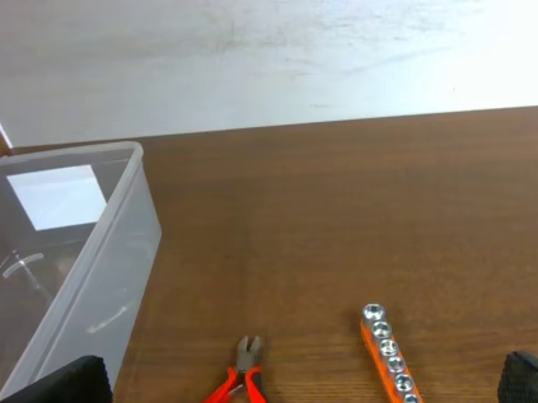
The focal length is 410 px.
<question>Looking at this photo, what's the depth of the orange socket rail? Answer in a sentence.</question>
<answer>Seen from the camera, the orange socket rail lies at a depth of 10.2 inches.</answer>
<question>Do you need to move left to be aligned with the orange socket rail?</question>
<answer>No</answer>
